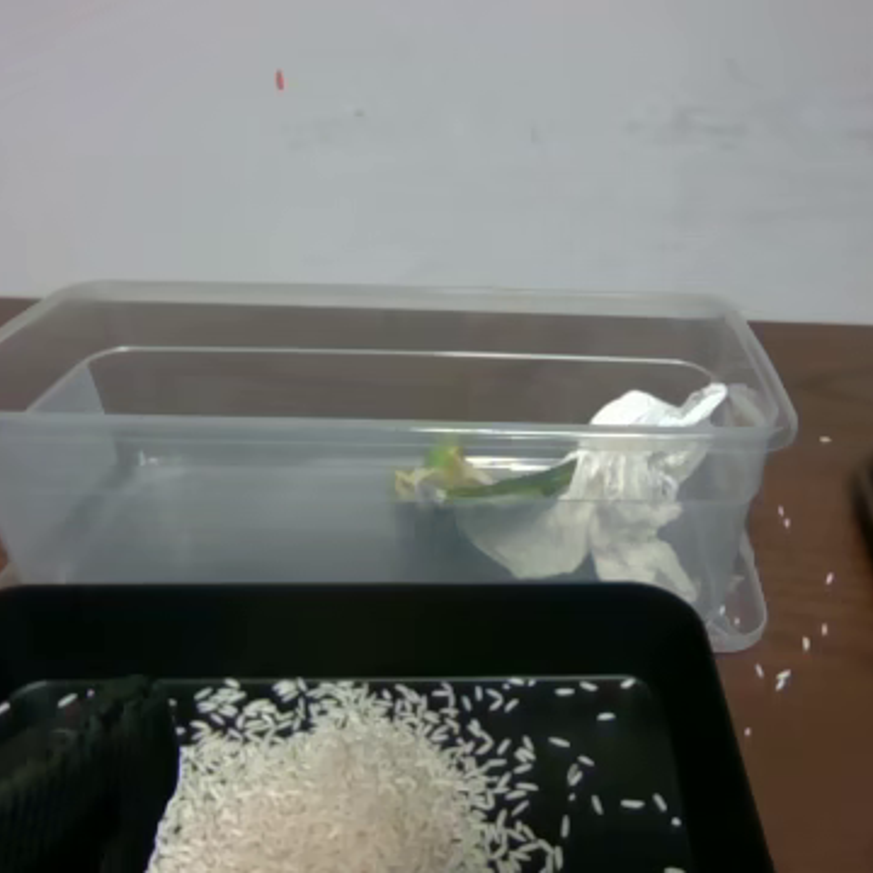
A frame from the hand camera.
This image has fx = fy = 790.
Measured left/right from the fingertips, the black tray seen at (32,643) sits 18.8 cm to the left.
The range from the camera to the black tray seen at (32,643) is 29.1 cm.
